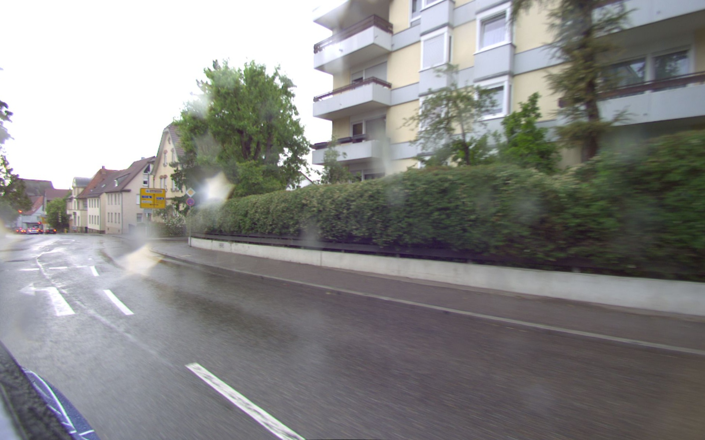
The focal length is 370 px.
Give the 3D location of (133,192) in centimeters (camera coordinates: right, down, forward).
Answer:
(-3408, -410, 5834)

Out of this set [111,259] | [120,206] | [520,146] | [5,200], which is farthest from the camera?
[120,206]

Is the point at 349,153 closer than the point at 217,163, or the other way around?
the point at 349,153

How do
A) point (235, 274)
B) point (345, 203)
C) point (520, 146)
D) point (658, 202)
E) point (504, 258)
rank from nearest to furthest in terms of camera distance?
1. point (658, 202)
2. point (504, 258)
3. point (345, 203)
4. point (235, 274)
5. point (520, 146)

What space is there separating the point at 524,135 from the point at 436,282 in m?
8.10

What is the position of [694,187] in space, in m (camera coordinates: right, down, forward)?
(4.85, -0.43, 5.12)

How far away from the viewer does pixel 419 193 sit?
810 centimetres

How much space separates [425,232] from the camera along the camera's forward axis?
8.14m

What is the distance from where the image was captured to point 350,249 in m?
10.4

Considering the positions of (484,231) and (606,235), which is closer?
(606,235)

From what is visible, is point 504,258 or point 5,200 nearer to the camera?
point 504,258

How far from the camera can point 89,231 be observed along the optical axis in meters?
72.5

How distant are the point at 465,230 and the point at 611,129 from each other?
344 cm

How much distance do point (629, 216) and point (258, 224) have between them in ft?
37.5

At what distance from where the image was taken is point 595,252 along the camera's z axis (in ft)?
19.5

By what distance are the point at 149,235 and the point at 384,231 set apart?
37.5 m

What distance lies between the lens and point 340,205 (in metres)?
10.2

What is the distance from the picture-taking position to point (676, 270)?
5.40 meters

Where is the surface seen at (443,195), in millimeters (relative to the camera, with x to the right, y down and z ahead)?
(2067, -480, 7820)

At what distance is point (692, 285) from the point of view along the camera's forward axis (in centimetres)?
536

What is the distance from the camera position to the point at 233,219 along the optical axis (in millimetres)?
15552

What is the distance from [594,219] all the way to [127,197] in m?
64.8

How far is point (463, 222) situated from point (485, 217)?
0.51 metres
